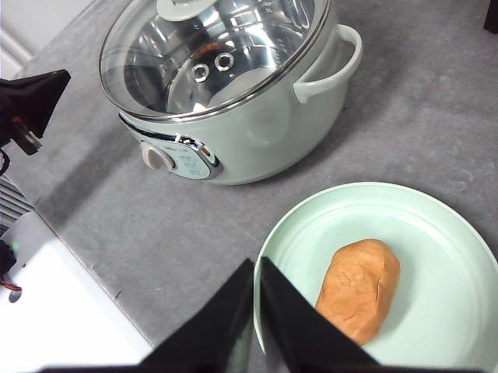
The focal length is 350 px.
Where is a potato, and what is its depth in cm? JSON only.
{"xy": [359, 289], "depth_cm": 26.5}
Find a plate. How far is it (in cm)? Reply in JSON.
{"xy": [459, 233], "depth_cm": 29.6}
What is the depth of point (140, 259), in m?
0.408
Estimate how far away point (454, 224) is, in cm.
29.8
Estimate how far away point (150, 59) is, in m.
0.418
